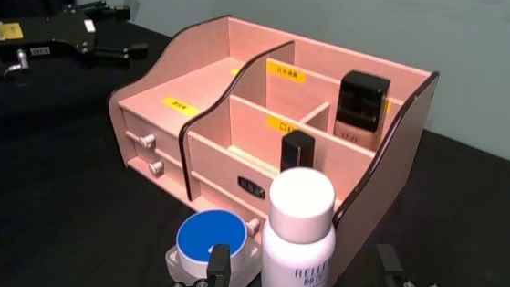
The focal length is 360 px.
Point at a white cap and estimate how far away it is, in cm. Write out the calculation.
Pixel: (301, 192)
Edge pixels: (300, 242), (303, 168)
Apparent size = sqrt((303 - 300)^2 + (242 - 168)^2) = 74 px
True size: about 4.0 cm
Distance from the camera = focal length * true size / apparent size = 360 * 4.0 / 74 = 19.5 cm
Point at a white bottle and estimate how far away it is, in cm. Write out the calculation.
Pixel: (299, 230)
Edge pixels: (263, 249), (333, 249)
Apparent size = 333 - 263 = 70 px
True size: about 3.9 cm
Distance from the camera = focal length * true size / apparent size = 360 * 3.9 / 70 = 20.1 cm
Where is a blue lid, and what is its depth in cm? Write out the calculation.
Pixel: (208, 228)
Edge pixels: (177, 244), (244, 225)
Apparent size = sqrt((244 - 177)^2 + (244 - 225)^2) = 70 px
True size: about 5.3 cm
Distance from the camera = focal length * true size / apparent size = 360 * 5.3 / 70 = 27.3 cm
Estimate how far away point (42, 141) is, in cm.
45.7
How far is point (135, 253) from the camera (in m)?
0.324
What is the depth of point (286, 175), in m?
0.198
